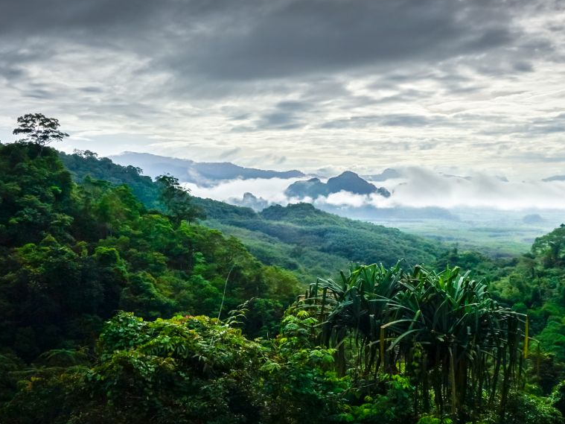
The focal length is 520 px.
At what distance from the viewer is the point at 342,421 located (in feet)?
17.9

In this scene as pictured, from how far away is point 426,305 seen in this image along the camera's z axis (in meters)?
6.22

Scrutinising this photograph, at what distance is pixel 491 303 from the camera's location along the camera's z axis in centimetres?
633

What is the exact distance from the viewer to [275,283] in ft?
82.3

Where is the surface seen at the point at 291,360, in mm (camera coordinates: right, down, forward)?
(96, 1615, 5628)

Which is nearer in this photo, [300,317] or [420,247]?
[300,317]

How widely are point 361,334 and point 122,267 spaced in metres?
15.9

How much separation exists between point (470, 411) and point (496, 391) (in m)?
1.40

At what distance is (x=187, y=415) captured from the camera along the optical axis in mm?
5362

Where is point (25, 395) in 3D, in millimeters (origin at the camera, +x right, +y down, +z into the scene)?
(-5036, 3594, 10055)

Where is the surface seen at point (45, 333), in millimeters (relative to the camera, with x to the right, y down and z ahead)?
(-8285, 4252, 17974)

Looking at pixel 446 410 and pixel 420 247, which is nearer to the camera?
pixel 446 410

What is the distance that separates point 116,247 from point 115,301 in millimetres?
4816

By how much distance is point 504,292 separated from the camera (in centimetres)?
3122

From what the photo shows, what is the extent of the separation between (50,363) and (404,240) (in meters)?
68.6

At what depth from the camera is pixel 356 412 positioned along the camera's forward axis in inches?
210

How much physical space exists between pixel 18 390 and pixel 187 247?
51.2ft

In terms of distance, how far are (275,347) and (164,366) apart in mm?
1499

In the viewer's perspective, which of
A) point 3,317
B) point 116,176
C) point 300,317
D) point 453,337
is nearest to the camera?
point 453,337

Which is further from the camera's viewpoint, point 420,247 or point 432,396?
point 420,247

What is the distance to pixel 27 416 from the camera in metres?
10.1

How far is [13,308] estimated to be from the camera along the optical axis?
17.7m

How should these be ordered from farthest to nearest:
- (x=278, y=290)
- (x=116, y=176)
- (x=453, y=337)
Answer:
1. (x=116, y=176)
2. (x=278, y=290)
3. (x=453, y=337)
